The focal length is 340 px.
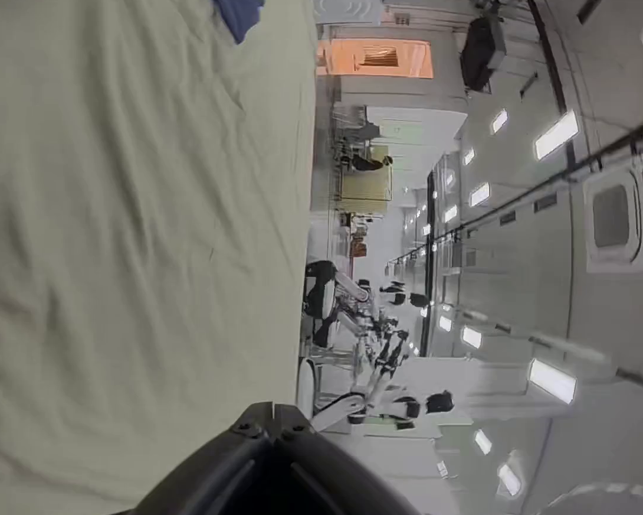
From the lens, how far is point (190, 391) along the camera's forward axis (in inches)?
12.63

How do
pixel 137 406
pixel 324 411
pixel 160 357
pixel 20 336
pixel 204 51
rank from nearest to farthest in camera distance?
pixel 20 336
pixel 137 406
pixel 160 357
pixel 204 51
pixel 324 411

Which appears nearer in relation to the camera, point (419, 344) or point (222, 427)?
point (222, 427)

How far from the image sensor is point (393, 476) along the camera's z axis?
3.08 metres

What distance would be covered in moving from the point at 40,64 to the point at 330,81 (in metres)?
7.66

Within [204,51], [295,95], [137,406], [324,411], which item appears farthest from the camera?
[324,411]

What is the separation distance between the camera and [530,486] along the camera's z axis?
5734mm

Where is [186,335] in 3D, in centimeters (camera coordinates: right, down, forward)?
(-13.4, 7.8, 31.1)

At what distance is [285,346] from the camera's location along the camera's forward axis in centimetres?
84.1

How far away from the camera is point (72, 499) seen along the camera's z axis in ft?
0.46

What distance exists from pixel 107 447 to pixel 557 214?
8.31 meters

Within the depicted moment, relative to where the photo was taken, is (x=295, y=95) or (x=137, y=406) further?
(x=295, y=95)

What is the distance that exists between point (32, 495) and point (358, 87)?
8150mm

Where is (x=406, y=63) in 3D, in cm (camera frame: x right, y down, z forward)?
(215.1, -458.2, 708.7)

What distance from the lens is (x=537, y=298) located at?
6744mm

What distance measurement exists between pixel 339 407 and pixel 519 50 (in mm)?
8355

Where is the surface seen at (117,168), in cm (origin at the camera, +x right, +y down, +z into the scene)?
(-13.7, -6.3, 19.5)

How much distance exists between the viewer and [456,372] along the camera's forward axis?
19.845 feet

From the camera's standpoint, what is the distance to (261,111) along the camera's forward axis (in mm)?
527

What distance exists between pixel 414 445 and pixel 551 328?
440.6cm

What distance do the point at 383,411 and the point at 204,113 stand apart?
2.60 metres

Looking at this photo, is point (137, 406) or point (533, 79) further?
point (533, 79)

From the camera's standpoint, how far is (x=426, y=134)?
25.881 ft
